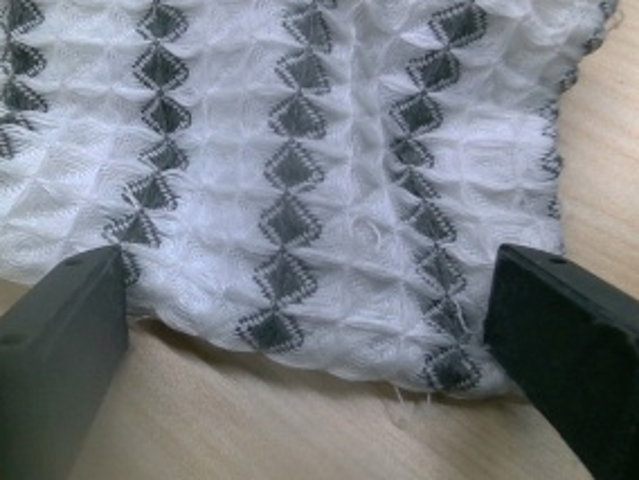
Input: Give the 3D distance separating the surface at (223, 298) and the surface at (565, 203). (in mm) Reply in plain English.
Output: The segment joining the surface at (223, 298) and the surface at (565, 203) has a length of 94 mm.
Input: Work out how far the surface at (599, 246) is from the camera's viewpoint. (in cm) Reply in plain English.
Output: From the lens, the surface at (599, 246) is about 12.6 cm away.
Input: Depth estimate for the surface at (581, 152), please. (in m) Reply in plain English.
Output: The range from the camera to the surface at (581, 152) is 0.142 m.
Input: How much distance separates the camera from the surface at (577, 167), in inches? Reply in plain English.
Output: The surface at (577, 167) sits 5.5 in from the camera.
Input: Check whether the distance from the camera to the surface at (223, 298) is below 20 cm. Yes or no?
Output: Yes
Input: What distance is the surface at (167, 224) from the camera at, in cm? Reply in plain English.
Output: The estimated depth of the surface at (167, 224) from the camera is 8.9 cm.
